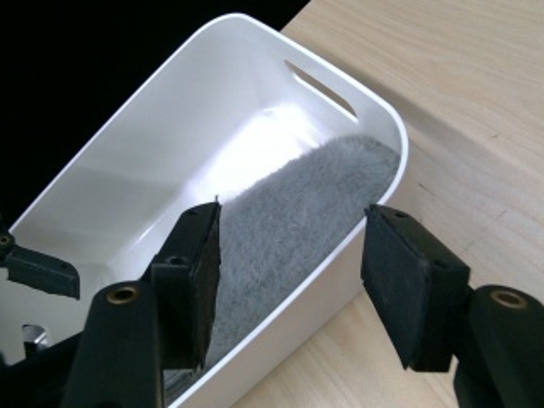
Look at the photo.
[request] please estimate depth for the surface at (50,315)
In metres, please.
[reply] ~0.286 m
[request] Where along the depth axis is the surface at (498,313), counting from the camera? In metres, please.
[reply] ~0.065 m
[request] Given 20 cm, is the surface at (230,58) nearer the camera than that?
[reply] No
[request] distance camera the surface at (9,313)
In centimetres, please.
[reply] ~26.3 cm
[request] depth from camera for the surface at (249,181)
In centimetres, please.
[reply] ~31.8 cm
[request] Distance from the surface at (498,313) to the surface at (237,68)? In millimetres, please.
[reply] ~273 mm
